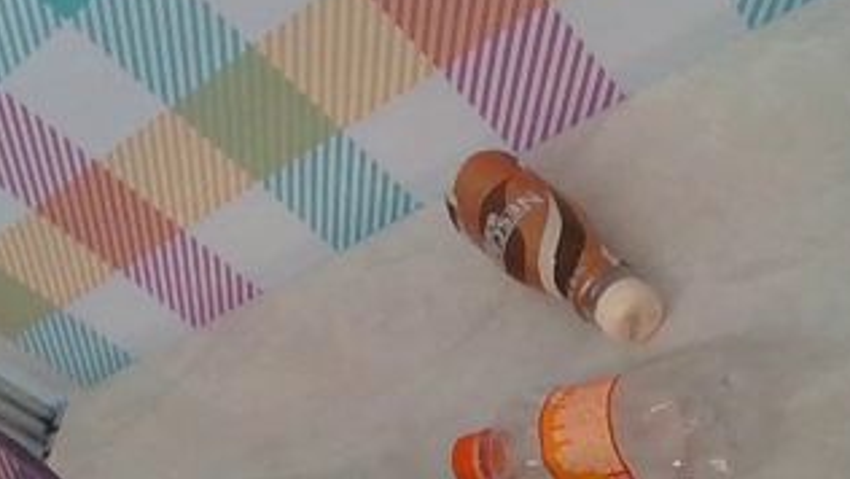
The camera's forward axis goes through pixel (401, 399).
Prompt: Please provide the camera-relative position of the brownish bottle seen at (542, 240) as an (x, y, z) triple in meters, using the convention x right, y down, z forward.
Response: [0.076, -0.086, 0.573]

